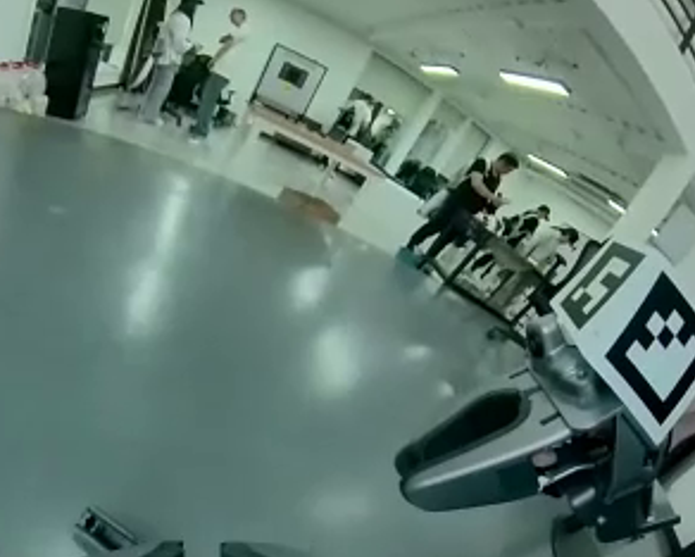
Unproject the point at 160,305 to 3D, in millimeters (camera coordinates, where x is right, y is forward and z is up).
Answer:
(-483, 867, -58)

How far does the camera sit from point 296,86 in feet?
8.889

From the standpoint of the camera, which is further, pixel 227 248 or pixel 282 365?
pixel 227 248

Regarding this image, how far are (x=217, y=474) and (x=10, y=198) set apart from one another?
114.7 cm

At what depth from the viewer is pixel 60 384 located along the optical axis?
19.61 inches

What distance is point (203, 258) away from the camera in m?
1.216

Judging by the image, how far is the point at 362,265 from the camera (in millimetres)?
2203

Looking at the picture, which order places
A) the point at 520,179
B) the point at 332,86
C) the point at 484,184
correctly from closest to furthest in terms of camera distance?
the point at 484,184 → the point at 332,86 → the point at 520,179

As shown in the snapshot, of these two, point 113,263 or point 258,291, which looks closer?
point 113,263

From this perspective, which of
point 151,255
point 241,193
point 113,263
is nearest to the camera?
point 113,263

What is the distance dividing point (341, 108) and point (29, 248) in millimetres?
7181

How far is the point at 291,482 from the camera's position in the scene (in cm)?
65.4

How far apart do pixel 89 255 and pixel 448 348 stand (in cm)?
164.6

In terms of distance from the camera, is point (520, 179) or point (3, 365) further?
point (520, 179)

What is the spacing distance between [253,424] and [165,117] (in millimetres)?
5151

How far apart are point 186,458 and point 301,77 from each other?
9.263 ft

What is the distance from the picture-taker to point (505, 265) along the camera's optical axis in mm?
3175

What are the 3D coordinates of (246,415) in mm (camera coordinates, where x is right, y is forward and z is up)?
(-209, 732, -298)

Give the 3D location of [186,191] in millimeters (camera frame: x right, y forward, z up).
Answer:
(-769, 1723, 470)

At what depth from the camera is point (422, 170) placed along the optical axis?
323.85 inches

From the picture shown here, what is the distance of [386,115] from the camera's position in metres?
7.577

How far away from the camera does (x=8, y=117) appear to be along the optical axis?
4.904ft

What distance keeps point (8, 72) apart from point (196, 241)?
247.5cm
